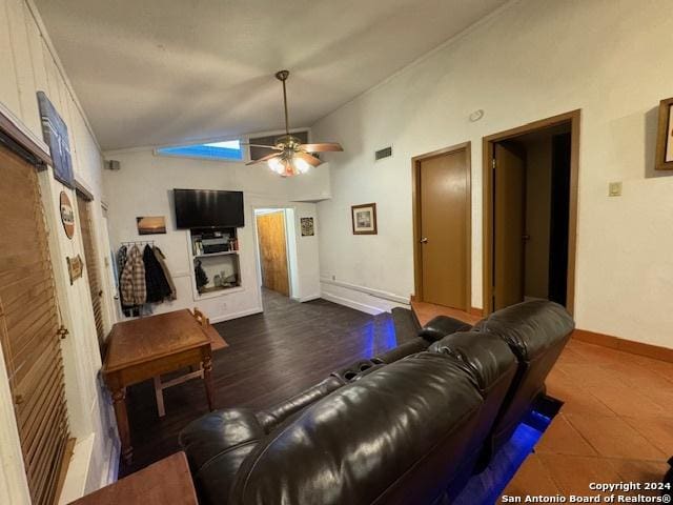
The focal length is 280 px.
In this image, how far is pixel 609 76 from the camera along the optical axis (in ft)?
6.59

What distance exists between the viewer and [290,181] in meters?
5.36

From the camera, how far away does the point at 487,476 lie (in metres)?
1.52

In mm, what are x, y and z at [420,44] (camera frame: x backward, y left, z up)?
(-2912, -873, 2169)

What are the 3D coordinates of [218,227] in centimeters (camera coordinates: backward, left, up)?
(-463, 196, 41)

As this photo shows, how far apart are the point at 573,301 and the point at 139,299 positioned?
4870 mm

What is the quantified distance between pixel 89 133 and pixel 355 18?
2.70 m

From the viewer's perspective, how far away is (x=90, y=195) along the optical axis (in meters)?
2.30

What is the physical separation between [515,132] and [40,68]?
10.8ft

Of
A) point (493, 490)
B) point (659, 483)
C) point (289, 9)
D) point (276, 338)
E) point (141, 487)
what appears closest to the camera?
point (141, 487)

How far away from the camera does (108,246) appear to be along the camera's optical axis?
329 centimetres

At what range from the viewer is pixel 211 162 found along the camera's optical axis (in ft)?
15.0

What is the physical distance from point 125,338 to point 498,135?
3.69 metres

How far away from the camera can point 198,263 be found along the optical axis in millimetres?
4684

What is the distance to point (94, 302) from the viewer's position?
2150 millimetres

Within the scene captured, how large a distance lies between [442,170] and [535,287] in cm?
203

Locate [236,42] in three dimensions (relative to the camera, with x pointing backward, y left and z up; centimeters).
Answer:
(-206, 74, 155)

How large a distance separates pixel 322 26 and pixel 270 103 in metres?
1.43

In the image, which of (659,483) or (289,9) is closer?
(659,483)

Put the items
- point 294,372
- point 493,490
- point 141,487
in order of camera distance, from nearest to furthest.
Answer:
point 141,487
point 493,490
point 294,372

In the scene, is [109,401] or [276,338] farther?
[276,338]

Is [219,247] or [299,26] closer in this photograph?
[299,26]

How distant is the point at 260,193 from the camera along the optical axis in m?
5.05
